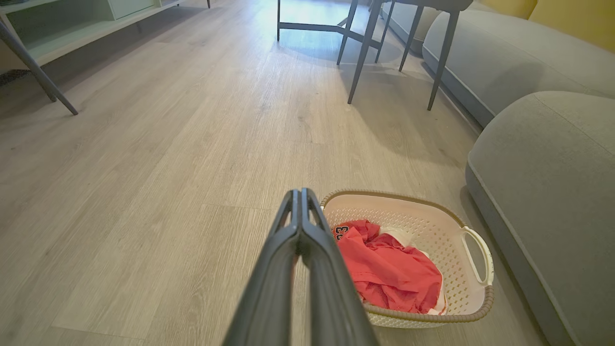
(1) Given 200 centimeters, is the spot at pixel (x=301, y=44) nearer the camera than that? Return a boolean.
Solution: True
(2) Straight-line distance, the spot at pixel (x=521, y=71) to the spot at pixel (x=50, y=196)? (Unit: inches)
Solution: 61 inches
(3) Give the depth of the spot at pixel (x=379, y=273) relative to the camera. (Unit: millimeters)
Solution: 445 millimeters
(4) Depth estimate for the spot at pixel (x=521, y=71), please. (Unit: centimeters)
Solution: 80 centimeters
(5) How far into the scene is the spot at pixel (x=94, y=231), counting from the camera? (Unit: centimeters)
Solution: 55 centimeters
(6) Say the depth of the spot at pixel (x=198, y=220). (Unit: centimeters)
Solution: 59 centimeters
